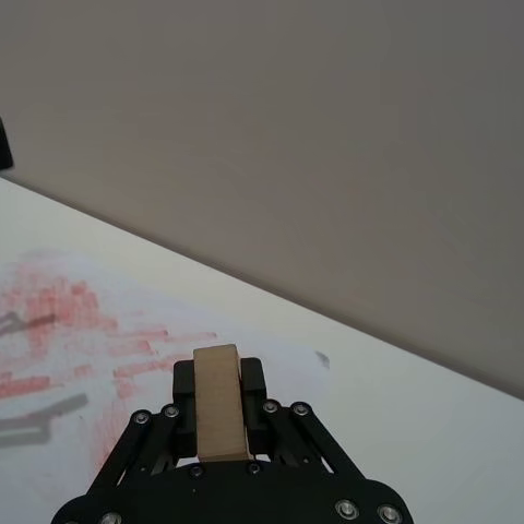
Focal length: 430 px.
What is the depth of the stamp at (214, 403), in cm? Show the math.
Real size ≈ 1.6 cm
Opposite edges: (195, 404), (240, 402)
Size in pixels = √((240 − 195)² + (404 − 402)²) = 45 px
Depth = focal length × real size / size in pixels = 430 × 1.6 / 45 = 15.3 cm
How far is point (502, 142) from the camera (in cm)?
23.9
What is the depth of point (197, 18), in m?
0.305
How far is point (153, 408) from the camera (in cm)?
28.1
